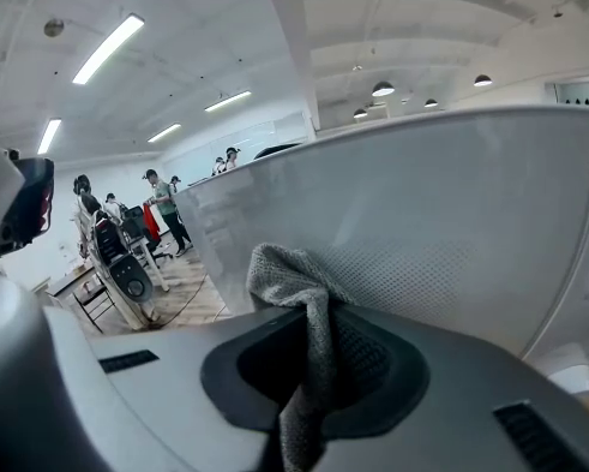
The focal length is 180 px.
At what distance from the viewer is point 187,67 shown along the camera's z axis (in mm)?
2699

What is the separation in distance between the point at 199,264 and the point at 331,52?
5.19m

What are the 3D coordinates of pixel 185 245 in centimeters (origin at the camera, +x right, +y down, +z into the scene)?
(-251.7, 26.7, 399.4)

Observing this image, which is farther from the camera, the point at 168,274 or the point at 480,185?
the point at 168,274

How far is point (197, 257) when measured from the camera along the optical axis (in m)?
3.08

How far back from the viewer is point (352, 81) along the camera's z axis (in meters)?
4.18

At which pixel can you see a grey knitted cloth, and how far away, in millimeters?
(319, 330), 88 millimeters

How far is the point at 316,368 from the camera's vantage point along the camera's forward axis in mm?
88

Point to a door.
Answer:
[445,233]

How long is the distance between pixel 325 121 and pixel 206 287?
659.0cm

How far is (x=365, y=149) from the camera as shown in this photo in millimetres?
86

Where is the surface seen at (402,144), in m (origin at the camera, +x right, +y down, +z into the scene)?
(0.056, -0.047, 0.077)

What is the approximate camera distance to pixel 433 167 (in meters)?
0.07

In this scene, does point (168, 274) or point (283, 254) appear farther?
point (168, 274)

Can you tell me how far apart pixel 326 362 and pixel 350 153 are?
4.49 inches

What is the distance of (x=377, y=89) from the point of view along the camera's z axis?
2.84 meters

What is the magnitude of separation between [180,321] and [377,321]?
2051 millimetres

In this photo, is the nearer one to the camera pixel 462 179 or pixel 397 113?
pixel 462 179

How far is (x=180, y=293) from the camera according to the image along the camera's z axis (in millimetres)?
2074
